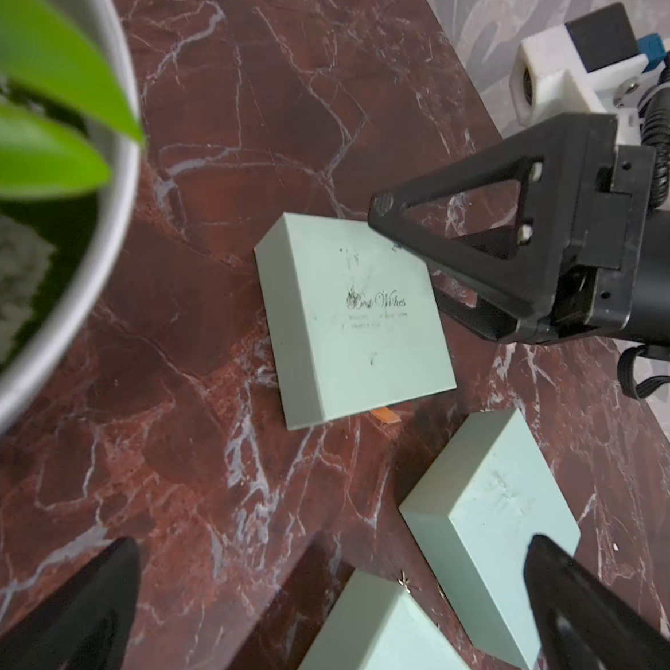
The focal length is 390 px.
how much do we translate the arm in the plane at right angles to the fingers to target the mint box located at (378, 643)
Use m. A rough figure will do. 0.02 to the right, then 0.08 down
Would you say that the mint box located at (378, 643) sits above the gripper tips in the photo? No
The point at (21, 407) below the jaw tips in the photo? No
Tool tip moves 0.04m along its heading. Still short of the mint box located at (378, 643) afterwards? No
